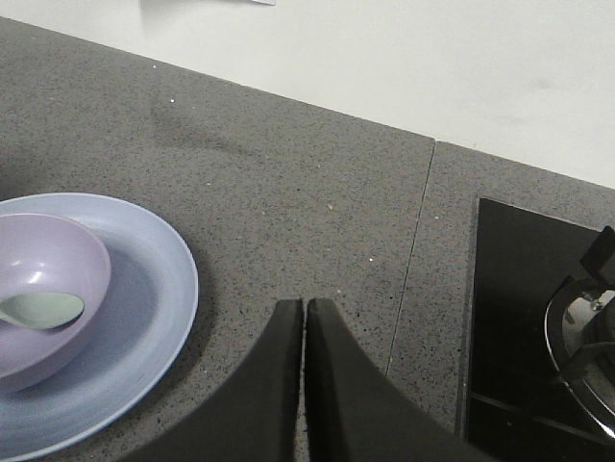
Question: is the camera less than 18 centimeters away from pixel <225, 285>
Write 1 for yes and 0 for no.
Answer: 0

